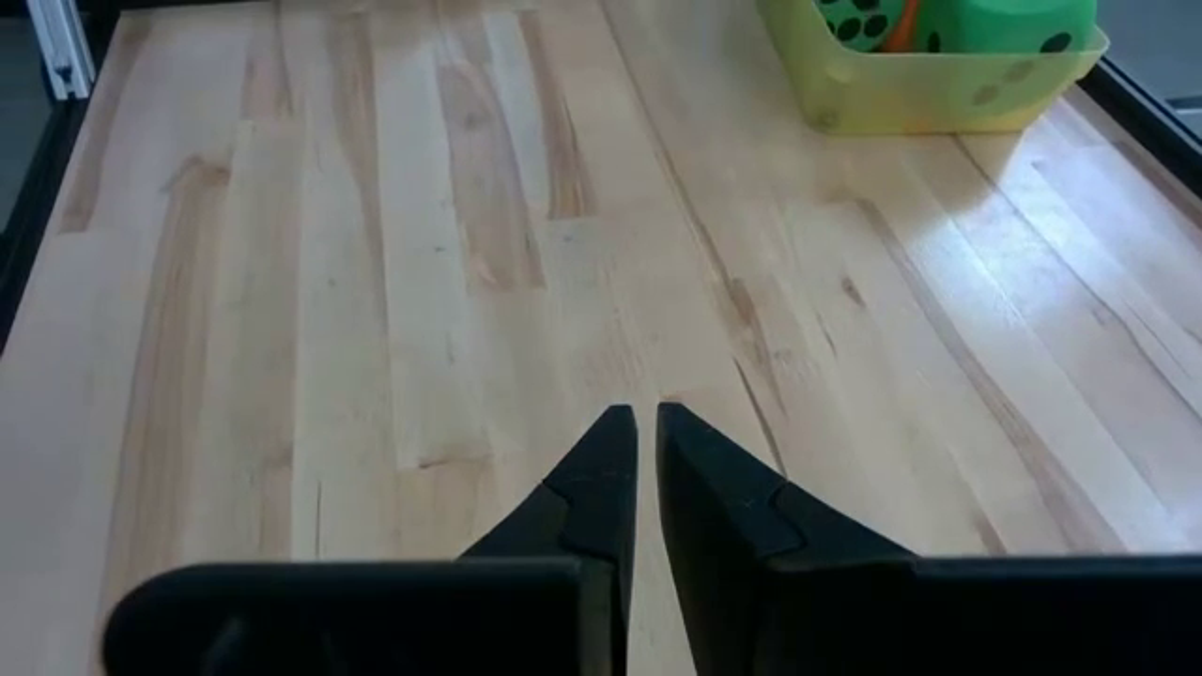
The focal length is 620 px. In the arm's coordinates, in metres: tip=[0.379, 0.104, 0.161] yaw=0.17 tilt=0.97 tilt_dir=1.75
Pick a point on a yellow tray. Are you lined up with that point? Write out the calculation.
Yellow tray: at (866, 92)
Spot straight below the gripper: (627, 621)
Offset right in the image ≈ 0.161 m
Offset up in the image ≈ 0.306 m
Image right, in the arm's axes = (cos(yaw), sin(yaw)) = (cos(0.17), sin(0.17)) = (0.986, 0.169)
Image up, in the arm's axes = (-sin(yaw), cos(yaw)) = (-0.169, 0.986)
Move = offset right · image right + offset up · image up = 0.161 · (0.986, 0.169) + 0.306 · (-0.169, 0.986) = (0.107, 0.329) m
Goal = tip + move = (0.379, 0.104) + (0.107, 0.329) = (0.486, 0.433) m
Length of the move = √(0.107² + 0.329²) = 0.346 m
Lined up (within 0.02 m)? 0.346 ≥ 0.02, so no
